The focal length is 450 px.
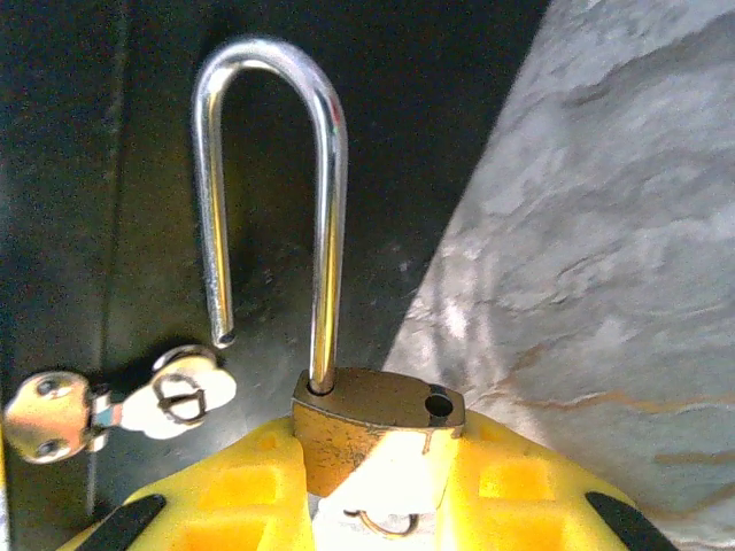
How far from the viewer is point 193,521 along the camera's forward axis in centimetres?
5.9

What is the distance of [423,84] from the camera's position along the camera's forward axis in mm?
81

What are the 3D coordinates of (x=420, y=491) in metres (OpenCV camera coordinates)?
(0.009, 0.038, 0.078)

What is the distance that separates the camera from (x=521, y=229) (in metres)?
0.091

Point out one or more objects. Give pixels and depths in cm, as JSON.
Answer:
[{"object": "padlock", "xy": [373, 423], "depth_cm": 7.3}]

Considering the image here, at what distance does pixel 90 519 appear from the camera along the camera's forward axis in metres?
0.099

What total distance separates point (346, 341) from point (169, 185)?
0.061 metres

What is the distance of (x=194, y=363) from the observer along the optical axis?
86 mm

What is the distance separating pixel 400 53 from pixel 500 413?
0.241 ft

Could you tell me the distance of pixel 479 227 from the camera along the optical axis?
0.100m

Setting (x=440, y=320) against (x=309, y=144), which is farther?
(x=440, y=320)

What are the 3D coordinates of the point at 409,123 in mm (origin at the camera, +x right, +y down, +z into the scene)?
(8, -29, 84)

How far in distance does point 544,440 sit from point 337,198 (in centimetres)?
6.2

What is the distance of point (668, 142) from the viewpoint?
69mm

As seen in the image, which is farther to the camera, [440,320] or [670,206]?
[440,320]

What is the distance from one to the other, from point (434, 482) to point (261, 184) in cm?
5.9

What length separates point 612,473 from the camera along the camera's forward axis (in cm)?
7.6

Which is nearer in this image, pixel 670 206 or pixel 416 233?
pixel 670 206
